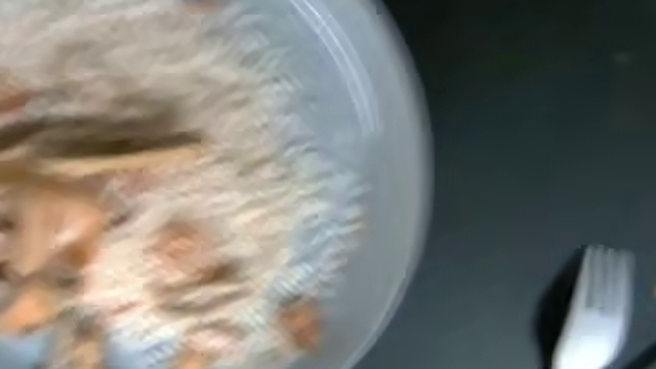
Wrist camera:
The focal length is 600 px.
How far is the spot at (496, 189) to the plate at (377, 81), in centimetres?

Approx. 6.4 centimetres.

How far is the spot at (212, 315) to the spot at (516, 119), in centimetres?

Approx. 12.6 centimetres.

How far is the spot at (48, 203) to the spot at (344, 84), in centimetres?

Approx. 9.6 centimetres.

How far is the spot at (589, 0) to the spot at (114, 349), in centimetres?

Approx. 20.3 centimetres.

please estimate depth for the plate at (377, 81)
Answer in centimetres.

Approx. 18.8 centimetres.

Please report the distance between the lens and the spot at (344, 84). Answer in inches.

Approx. 7.7 inches.

